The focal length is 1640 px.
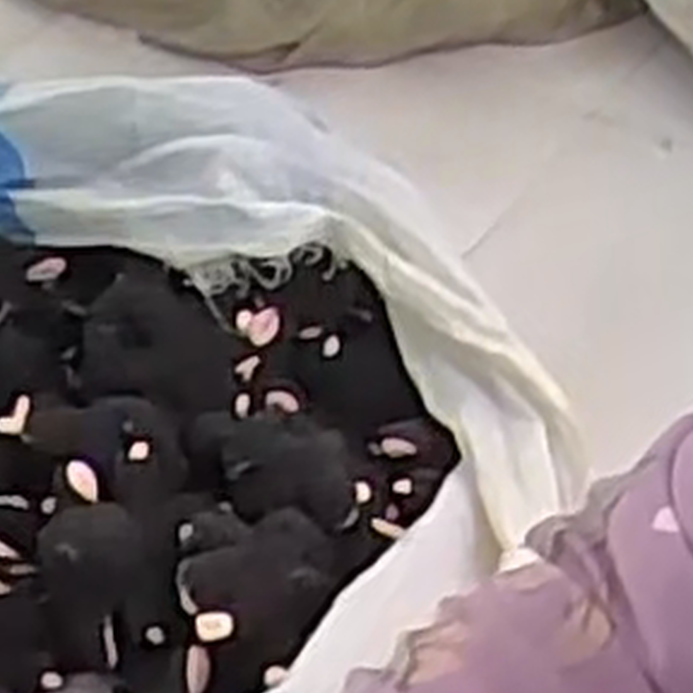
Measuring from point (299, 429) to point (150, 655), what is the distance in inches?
7.08

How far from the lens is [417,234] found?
1.125 m

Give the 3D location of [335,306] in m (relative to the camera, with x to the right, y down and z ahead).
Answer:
(-0.007, -0.028, 1.157)

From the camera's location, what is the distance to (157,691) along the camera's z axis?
3.399 feet

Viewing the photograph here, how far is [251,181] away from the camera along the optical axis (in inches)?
43.93

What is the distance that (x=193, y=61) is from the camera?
164.7 cm

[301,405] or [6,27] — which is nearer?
[301,405]

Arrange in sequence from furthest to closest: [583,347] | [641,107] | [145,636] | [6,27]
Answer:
[6,27] > [641,107] > [583,347] > [145,636]

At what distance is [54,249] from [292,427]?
0.230 m

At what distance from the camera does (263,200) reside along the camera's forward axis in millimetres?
1109

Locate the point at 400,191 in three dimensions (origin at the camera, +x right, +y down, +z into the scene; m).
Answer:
(0.039, -0.111, 1.169)

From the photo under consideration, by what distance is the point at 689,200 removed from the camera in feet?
4.711

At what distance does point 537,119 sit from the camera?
152.0 centimetres

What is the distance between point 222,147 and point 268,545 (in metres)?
0.275

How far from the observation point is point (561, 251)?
55.57 inches

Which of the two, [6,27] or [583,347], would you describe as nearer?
[583,347]

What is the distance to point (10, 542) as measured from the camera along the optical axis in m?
1.084

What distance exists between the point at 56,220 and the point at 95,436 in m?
0.168

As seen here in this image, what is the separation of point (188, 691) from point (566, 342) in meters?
0.476

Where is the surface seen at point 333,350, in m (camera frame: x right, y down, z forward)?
(-0.009, 0.003, 1.175)

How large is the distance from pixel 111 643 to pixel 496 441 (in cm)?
28.6

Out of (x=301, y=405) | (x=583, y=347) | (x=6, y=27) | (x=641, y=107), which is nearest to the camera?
(x=301, y=405)

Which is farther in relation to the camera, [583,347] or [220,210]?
[583,347]
